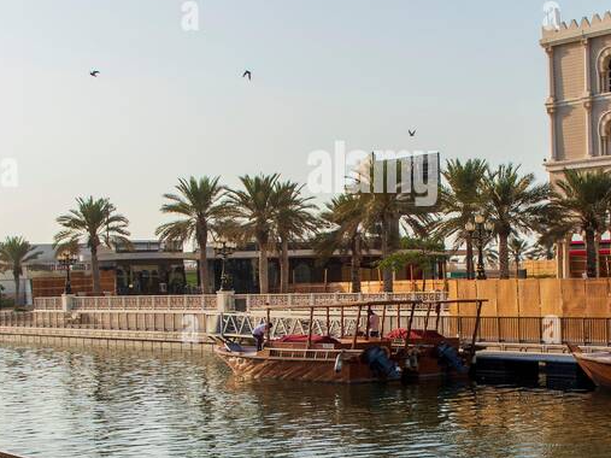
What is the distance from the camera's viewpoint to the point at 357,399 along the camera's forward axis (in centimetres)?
3659

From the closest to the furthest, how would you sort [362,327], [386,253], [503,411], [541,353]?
[503,411], [541,353], [362,327], [386,253]

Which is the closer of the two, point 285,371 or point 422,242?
point 285,371

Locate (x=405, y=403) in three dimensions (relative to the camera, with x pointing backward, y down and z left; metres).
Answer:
(-35.07, 5.22, -3.01)

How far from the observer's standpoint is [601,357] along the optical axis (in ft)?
117

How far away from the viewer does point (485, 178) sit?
55.9m

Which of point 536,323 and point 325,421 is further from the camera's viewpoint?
point 536,323

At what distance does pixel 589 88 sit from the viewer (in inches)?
2509

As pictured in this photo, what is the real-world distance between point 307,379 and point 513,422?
12.9m

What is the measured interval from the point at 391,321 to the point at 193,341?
14439 mm

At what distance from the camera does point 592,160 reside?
62995 millimetres

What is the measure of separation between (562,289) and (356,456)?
19253mm

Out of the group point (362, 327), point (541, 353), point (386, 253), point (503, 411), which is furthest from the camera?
point (386, 253)

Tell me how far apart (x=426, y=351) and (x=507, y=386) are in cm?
316

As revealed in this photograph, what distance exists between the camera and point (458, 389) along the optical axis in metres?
37.6

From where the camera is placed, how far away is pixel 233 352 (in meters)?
45.2

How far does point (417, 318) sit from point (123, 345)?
82.4ft

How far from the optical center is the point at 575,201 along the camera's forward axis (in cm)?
5412

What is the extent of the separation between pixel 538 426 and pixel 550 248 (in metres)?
36.6

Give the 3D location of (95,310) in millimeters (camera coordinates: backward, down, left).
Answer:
(-73102, 5013, 12857)

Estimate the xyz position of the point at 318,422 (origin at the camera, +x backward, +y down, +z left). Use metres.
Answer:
(-31.88, 5.25, -0.37)

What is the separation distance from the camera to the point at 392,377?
3973cm

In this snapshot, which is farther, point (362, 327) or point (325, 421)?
point (362, 327)
